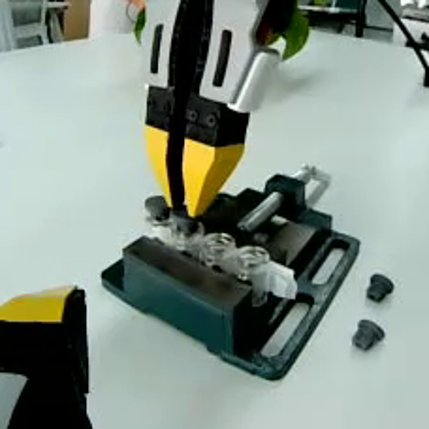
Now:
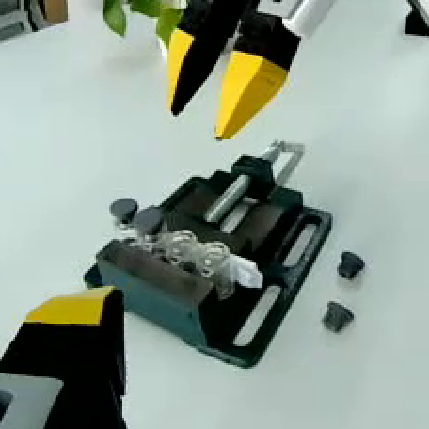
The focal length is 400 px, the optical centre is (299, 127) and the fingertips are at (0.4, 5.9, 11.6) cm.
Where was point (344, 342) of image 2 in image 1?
[374, 359]
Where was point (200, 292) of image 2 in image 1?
[235, 295]
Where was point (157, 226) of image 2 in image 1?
[192, 226]
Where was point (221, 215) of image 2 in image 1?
[254, 226]
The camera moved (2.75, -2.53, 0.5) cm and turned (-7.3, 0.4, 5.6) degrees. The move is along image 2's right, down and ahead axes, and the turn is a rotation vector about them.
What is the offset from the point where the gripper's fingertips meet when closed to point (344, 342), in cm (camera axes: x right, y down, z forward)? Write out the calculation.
Same point in image 1: (374, 359)
Lens distortion: too large to triangulate
Estimated depth ≈ 22.0 cm
Right of the camera ≈ 2.8 cm
Down from the camera ≈ 13.3 cm
Offset = (right, down, depth) - fingertips = (2.8, 13.3, 22.0) - (0.4, 5.9, 11.6) = (2.4, 7.4, 10.4) cm
Between the fingers? no
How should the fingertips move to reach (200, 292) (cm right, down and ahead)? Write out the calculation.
Same point in image 1: (235, 295)
Lens distortion: too large to triangulate
Estimated depth ≈ 20.0 cm
Right of the camera ≈ -5.4 cm
Down from the camera ≈ 9.0 cm
Offset = (right, down, depth) - fingertips = (-5.4, 9.0, 20.0) - (0.4, 5.9, 11.6) = (-5.8, 3.1, 8.4) cm
Between the fingers? no
